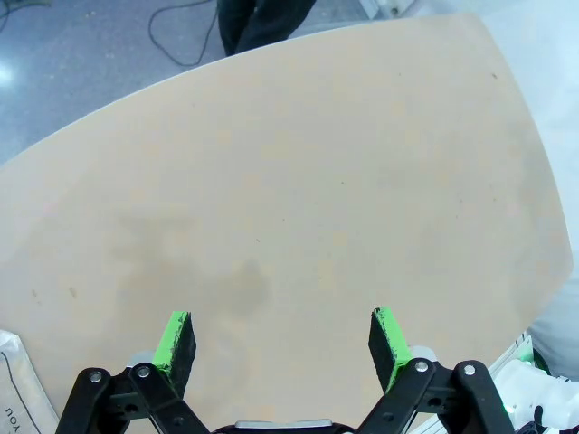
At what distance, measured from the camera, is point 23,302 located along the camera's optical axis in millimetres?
300

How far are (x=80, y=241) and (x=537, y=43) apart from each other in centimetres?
133.6

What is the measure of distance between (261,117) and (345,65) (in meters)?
0.14

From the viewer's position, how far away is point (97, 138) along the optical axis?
13.14 inches

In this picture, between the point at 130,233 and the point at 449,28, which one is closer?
the point at 130,233

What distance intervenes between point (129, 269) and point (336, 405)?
305mm

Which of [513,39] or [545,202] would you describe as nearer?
[545,202]

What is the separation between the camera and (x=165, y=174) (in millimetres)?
350

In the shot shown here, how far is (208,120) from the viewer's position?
364mm

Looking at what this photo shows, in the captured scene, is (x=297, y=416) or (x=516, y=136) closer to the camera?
(x=297, y=416)

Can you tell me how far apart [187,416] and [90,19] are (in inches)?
67.60

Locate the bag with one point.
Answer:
(18, 384)

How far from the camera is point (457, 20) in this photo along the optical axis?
467 mm

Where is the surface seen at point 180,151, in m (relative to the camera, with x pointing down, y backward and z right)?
(-0.080, -0.355, -0.124)

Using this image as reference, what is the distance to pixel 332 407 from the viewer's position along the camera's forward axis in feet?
1.23

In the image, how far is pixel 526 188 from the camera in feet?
1.58

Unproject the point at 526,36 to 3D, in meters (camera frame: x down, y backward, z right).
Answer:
(-0.643, -0.789, 0.827)

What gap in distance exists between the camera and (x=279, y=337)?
0.37 meters
